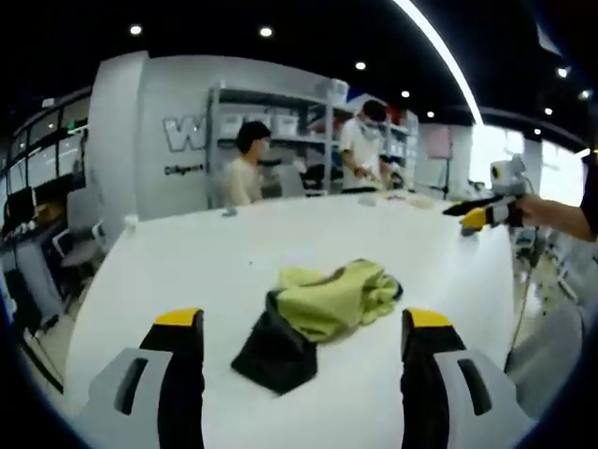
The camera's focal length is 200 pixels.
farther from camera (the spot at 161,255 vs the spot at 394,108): The spot at 394,108
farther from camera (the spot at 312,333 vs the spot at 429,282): The spot at 429,282
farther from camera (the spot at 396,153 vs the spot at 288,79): The spot at 396,153
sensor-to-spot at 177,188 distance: 2.19 meters
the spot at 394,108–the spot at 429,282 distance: 4.71 meters
